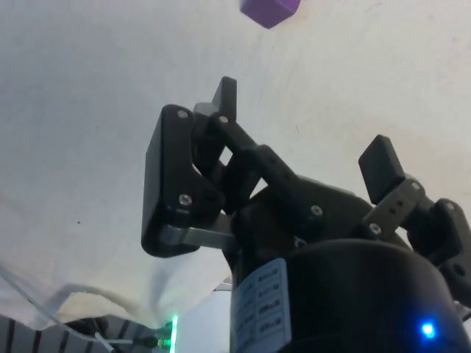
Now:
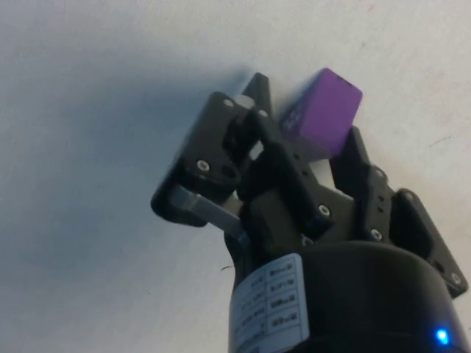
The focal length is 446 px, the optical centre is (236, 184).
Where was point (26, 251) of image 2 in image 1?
[60, 116]
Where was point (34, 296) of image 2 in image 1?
[67, 157]
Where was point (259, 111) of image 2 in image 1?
moved
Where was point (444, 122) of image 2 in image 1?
out of view
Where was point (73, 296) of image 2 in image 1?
[97, 157]
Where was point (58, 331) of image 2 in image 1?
[86, 191]
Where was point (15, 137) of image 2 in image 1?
[53, 12]
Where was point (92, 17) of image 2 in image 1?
out of view
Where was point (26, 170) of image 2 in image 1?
[61, 42]
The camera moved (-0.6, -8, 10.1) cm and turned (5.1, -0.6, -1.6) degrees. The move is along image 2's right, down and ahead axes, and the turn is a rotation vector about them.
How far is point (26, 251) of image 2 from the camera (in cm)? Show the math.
Same point in image 1: (60, 116)
Lens distortion: small
With the camera's turn undone = (60, 116) rotated by (-5.1, 0.6, 1.6) degrees = (68, 152)
Shift in y = 152 − 251 = -99 px
Pixels from centre = 152 − 184 = -32 px
Depth = (focal length × move down − pixels from centre × move ahead) / shift = (446 × (-8) − (-32) × 10.1) / (-99) = (-3568 − (-323.2)) / (-99) = -3244.8 / (-99) = 32.8 cm
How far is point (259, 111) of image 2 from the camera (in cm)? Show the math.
Same point in image 1: it moved, so can't triangulate
Depth by eye ≈ 20.2 cm
